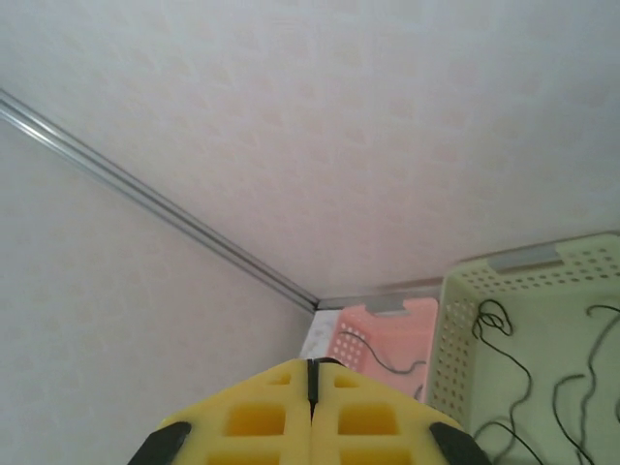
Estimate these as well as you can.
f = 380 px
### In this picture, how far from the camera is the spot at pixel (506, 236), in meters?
0.473 m

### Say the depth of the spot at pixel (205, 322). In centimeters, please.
79.9 cm

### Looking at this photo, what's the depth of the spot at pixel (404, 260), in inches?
24.3 in

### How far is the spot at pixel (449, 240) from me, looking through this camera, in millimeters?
521 mm

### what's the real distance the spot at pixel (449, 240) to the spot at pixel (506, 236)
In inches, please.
2.8 in

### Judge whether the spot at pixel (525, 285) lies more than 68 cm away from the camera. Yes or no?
no

